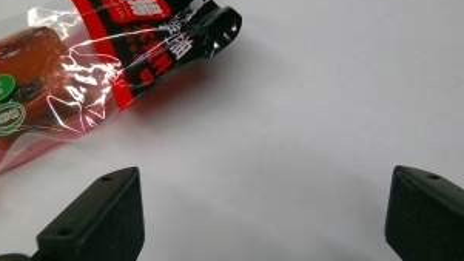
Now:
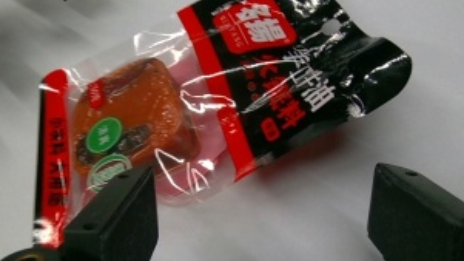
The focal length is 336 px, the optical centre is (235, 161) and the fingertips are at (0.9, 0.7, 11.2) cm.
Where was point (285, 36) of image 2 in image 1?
[162, 11]
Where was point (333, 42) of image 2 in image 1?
[197, 13]
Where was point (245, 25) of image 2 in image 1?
[128, 2]
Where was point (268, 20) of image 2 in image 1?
[148, 0]
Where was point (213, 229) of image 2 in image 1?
[101, 159]
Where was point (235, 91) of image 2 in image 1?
[118, 52]
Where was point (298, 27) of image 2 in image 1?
[172, 5]
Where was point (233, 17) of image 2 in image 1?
out of view
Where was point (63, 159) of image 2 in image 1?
out of view
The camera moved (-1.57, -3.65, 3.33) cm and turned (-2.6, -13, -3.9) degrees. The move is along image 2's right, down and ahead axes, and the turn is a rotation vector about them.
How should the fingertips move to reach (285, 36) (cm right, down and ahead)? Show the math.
Match in image 1: (162, 11)
Lens distortion: small
Corrected for the turn = (162, 11) rotated by (2.6, 13, 3.9) degrees = (249, -7)
Shift in y = -7 − 36 = -43 px
Pixels from centre = -7 − 161 = -168 px
Depth = (focal length × move down − pixels from centre × move ahead) / shift = (336 × (-3.65) − (-168) × 3.33) / (-43) = (-1226.4 − (-559.44)) / (-43) = -666.96 / (-43) = 15.5 cm
Right of the camera = (x − centre x) × depth / focal length = (285 − 235) × 15.5 / 336 = 2.3 cm
Down from the camera = (y − centre y) × depth / focal length = (36 − 161) × 15.5 / 336 = -5.8 cm
Offset = (right, down, depth) − fingertips = (2.3, -5.8, 15.5) − (0.9, 0.7, 11.2) = (1.4, -6.5, 4.3) cm
Is that point where the fingertips would close? no
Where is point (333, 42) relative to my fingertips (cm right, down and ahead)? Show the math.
Match in image 1: (197, 13)
Lens distortion: small
Corrected for the turn = (197, 13) rotated by (2.6, 13, 3.9) degrees = (285, -6)
Shift in x = 285 − 333 = -48 px
Pixels from centre = 285 − 235 = 50 px
Depth = (focal length × move right − pixels from centre × move ahead) / shift = (336 × (-1.57) − 50 × 3.33) / (-48) = (-527.52 − 166.5) / (-48) = -694.02 / (-48) = 14.5 cm
Right of the camera = (x − centre x) × depth / focal length = (333 − 235) × 14.5 / 336 = 4.2 cm
Down from the camera = (y − centre y) × depth / focal length = (42 − 161) × 14.5 / 336 = -5.1 cm
Offset = (right, down, depth) − fingertips = (4.2, -5.1, 14.5) − (0.9, 0.7, 11.2) = (3.3, -5.8, 3.3) cm
Is that point where the fingertips would close? no
